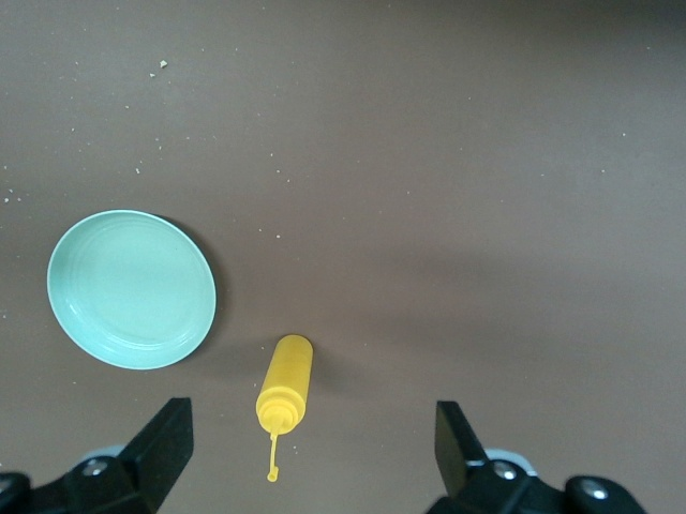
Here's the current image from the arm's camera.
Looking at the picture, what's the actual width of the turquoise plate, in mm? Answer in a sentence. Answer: That'd be about 196 mm.
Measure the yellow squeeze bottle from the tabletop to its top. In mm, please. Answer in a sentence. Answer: I'd say 155 mm.
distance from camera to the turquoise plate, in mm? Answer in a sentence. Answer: I'd say 509 mm.
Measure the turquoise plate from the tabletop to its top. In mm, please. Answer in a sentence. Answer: I'd say 21 mm.
